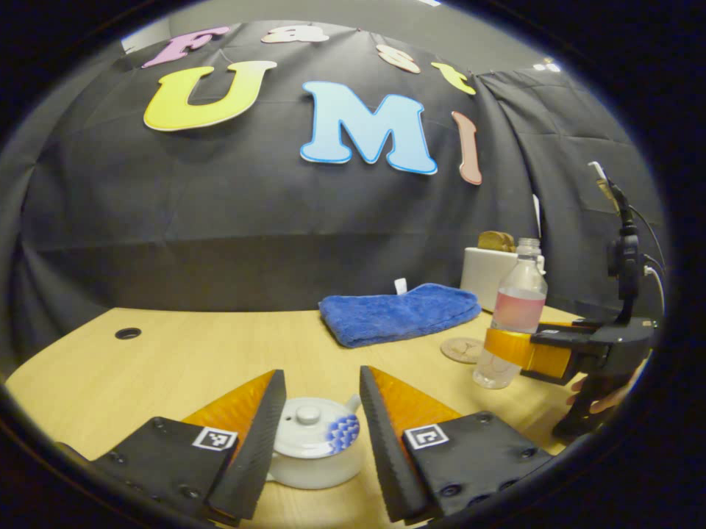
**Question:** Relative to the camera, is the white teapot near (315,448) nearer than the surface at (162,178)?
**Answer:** yes

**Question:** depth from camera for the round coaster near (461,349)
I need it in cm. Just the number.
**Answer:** 33.4

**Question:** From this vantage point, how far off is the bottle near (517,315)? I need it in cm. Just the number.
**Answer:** 20.4

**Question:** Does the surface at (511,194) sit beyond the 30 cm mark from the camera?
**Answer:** yes

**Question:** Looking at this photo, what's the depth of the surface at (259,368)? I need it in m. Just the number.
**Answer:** 0.272

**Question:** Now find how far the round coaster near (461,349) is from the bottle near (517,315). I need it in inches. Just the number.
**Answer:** 6.3

